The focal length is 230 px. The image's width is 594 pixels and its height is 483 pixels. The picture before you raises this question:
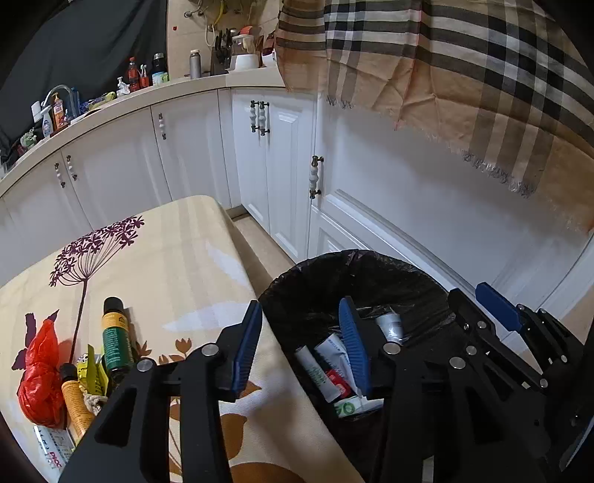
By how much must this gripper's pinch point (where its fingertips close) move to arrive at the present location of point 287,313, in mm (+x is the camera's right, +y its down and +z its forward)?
(-15, 48, 155)

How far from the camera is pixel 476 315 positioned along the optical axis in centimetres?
11.3

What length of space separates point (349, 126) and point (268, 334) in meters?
0.42

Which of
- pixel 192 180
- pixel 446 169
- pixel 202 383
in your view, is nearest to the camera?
pixel 202 383

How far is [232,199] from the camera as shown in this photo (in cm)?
115.7

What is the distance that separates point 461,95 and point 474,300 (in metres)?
0.34

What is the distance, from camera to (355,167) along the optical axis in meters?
0.45

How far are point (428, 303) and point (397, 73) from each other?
1.046ft

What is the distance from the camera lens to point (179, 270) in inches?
7.23

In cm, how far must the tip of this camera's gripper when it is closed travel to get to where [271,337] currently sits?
3.4

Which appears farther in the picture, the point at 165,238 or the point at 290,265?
the point at 290,265

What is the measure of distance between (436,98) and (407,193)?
19.1cm

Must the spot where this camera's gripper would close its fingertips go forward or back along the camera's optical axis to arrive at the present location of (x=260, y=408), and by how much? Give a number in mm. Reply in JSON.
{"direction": "back", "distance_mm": 21}

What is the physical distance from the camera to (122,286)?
16.6cm

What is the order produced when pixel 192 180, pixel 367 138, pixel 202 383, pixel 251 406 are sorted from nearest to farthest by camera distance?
pixel 202 383 → pixel 251 406 → pixel 367 138 → pixel 192 180

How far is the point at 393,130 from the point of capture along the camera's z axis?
334 mm

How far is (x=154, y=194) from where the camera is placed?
0.87 metres

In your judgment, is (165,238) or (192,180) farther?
(192,180)

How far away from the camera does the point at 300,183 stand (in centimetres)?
64.1

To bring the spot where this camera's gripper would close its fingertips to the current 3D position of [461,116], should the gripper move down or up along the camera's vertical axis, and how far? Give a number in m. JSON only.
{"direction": "up", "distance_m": 0.195}

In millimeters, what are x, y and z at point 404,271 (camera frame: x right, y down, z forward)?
(147, 32, 297)

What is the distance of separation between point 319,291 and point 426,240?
22.5 centimetres

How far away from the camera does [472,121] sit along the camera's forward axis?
17.9 centimetres

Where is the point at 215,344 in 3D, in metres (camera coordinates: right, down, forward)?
(-0.034, 0.039, 0.083)

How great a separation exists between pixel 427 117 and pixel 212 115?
2.942 ft

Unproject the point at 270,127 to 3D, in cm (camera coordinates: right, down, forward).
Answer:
(-9.6, -39.0, 65.1)

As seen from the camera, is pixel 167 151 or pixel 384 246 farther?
pixel 167 151
